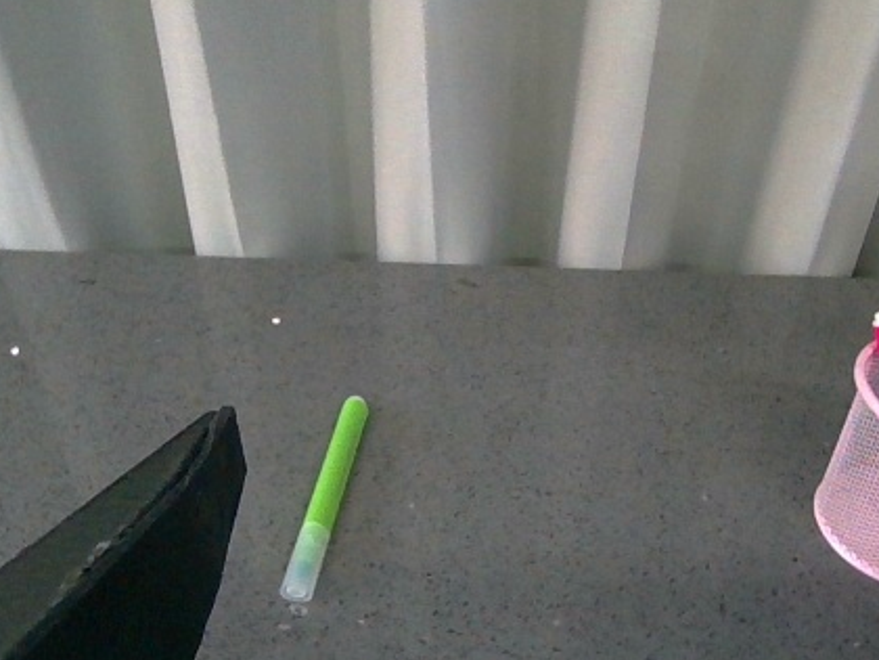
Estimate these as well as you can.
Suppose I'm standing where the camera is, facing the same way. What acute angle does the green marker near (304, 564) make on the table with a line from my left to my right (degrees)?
81 deg
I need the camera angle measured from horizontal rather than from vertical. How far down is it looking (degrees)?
36 deg
